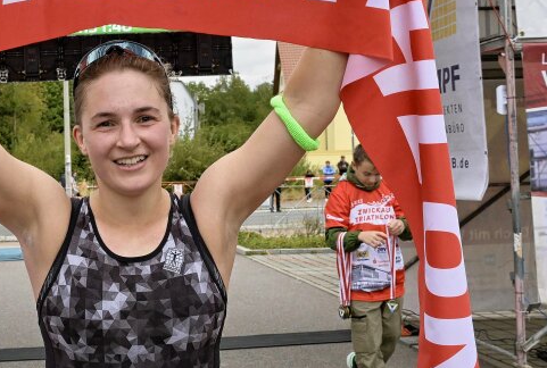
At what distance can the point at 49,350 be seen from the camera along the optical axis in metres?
1.98

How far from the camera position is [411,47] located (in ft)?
7.84

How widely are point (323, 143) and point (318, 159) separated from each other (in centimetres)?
246

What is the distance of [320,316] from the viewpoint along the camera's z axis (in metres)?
11.3

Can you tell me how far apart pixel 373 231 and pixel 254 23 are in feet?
15.0

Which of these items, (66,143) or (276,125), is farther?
(66,143)

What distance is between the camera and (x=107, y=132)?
199 centimetres

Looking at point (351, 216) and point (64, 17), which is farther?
point (351, 216)

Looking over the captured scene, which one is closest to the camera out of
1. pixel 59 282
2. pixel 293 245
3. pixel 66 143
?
pixel 59 282

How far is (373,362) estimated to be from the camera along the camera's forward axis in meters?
6.65

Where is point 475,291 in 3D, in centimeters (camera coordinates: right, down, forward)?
(221, 119, 994)

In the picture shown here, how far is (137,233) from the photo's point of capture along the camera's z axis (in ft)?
6.60

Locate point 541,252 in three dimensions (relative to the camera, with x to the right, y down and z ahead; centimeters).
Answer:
(227, 59, 777)

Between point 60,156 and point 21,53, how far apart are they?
1181 inches

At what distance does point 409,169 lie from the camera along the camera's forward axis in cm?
239

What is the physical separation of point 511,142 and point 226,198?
6.14 m

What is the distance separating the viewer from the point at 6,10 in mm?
2164

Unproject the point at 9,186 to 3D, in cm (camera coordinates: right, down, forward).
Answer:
(-60, 1, 198)

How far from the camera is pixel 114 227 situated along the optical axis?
6.61 feet

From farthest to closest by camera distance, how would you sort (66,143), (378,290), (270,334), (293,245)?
(66,143)
(293,245)
(270,334)
(378,290)

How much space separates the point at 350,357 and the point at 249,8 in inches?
202

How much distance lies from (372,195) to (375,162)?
177 inches

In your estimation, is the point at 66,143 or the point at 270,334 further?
the point at 66,143
